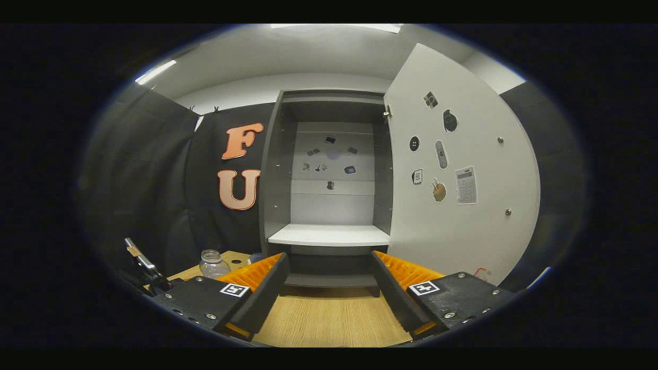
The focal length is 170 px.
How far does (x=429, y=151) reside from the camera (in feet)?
0.862

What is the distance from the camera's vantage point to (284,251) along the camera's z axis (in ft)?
2.006

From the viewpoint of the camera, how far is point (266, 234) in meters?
0.429

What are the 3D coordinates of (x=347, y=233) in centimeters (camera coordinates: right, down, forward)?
(6.4, 18.8, 55.7)

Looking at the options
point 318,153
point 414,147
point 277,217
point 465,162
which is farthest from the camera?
point 318,153

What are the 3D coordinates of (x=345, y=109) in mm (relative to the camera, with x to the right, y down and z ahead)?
(67, -338, 605)

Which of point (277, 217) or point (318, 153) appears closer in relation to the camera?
point (277, 217)

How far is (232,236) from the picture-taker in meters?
0.846

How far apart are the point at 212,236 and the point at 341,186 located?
0.881 m

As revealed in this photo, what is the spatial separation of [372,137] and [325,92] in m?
0.344

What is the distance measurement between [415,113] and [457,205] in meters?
0.236

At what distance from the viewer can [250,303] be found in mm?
60

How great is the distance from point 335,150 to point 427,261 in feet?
2.068

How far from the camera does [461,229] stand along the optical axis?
0.552 feet

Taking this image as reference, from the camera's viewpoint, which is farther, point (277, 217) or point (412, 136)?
point (277, 217)

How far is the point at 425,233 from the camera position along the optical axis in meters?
0.262

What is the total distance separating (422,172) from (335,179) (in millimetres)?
469

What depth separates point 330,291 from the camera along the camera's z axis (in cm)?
51.1

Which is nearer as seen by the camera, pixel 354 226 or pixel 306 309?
pixel 306 309

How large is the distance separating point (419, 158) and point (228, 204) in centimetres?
95.6

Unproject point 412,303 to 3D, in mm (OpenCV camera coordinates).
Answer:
(44, 69, 59)

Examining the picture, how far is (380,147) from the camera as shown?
0.621 metres

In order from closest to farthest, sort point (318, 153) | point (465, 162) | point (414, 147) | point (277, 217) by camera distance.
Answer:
point (465, 162)
point (414, 147)
point (277, 217)
point (318, 153)
